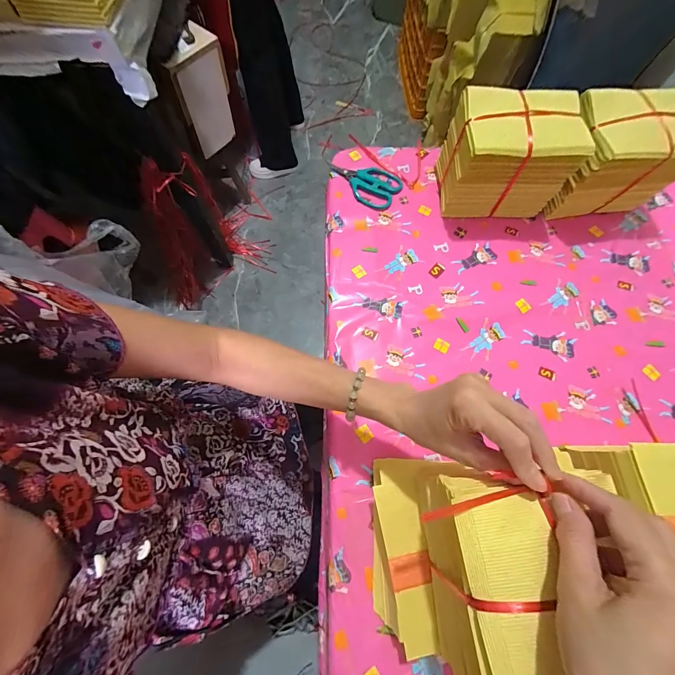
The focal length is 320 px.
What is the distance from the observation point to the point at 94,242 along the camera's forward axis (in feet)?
2.702

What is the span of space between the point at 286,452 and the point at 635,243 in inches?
27.77

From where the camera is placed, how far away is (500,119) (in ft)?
1.421

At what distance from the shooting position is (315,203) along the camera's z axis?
1.467 m

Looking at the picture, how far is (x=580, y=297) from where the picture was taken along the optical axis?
0.499 meters

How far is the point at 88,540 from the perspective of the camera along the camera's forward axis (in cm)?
20.3

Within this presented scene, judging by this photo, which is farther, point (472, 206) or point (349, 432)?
point (472, 206)

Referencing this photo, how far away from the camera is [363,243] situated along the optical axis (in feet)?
1.733

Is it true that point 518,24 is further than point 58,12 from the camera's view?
Yes

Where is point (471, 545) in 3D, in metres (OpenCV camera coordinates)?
(0.097, 0.150, 0.229)

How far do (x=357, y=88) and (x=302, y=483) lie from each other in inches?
78.73

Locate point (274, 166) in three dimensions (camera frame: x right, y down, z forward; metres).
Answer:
(-0.305, -0.822, 1.507)

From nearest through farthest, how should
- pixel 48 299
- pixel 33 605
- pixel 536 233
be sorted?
pixel 33 605 → pixel 48 299 → pixel 536 233

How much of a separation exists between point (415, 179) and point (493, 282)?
237 millimetres

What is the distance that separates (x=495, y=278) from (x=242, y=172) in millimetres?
1430

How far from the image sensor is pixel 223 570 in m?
0.413

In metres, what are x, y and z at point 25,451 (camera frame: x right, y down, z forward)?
(-0.174, 0.063, 0.176)

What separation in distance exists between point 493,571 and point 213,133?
1.289 m

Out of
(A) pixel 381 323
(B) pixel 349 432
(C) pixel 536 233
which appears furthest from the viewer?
(C) pixel 536 233

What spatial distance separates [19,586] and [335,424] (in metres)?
0.315

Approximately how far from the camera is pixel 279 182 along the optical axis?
151.9 cm

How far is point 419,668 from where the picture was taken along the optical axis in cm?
34.2

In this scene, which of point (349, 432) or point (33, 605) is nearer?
point (33, 605)
